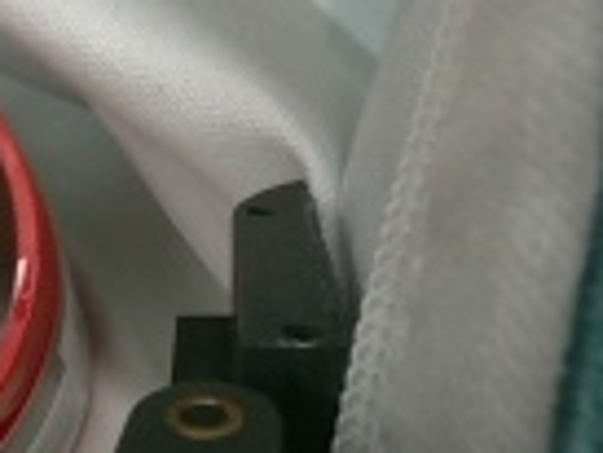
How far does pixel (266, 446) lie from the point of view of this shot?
2.7 in
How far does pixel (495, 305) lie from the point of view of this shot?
2.6 in
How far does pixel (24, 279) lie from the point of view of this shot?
4.1 in
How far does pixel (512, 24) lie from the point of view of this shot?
2.6 in
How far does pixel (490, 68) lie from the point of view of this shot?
2.7 in
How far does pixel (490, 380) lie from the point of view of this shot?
2.6 in
